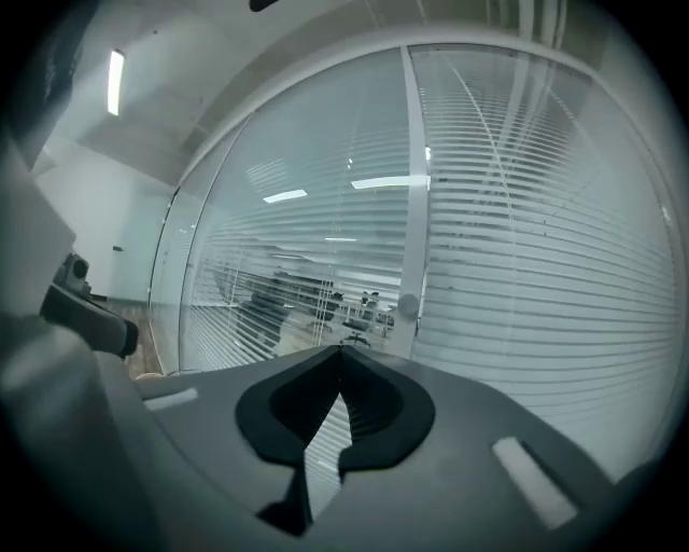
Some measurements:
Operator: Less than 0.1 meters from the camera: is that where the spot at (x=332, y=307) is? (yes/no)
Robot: no
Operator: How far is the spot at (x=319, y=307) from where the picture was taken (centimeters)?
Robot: The spot at (x=319, y=307) sits about 32.8 centimeters away.
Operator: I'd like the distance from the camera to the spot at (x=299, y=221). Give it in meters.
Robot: Around 0.390 meters.
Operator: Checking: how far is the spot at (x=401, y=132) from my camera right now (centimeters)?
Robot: Around 30.6 centimeters.
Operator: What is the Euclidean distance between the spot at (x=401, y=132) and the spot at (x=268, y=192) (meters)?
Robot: approx 0.425 meters
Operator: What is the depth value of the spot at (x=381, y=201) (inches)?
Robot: It's roughly 12.1 inches from the lens.
